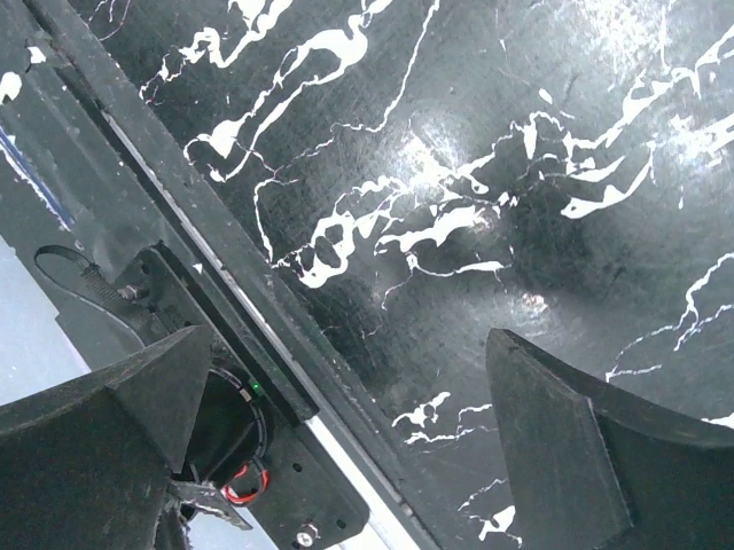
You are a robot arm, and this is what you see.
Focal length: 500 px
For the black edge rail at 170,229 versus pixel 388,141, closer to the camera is pixel 388,141.
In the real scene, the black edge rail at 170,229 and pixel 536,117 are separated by 0.200 meters, point to point.
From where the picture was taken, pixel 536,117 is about 0.191 meters away.
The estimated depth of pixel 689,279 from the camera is 0.187 meters.
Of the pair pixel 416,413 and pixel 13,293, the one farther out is pixel 13,293.
